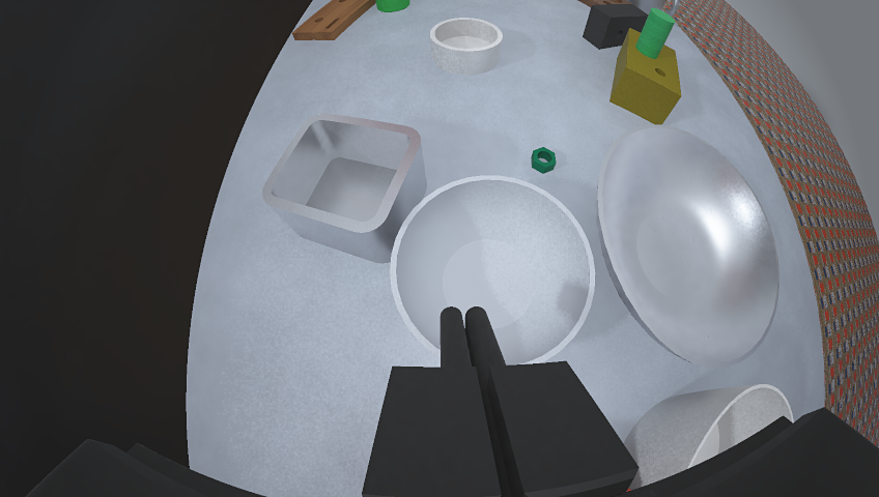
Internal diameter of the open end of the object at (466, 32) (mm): 57
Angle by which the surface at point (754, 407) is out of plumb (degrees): 3
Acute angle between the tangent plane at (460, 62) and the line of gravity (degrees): 1
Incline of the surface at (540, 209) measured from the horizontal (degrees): 70
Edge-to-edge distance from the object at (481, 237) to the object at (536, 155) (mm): 45
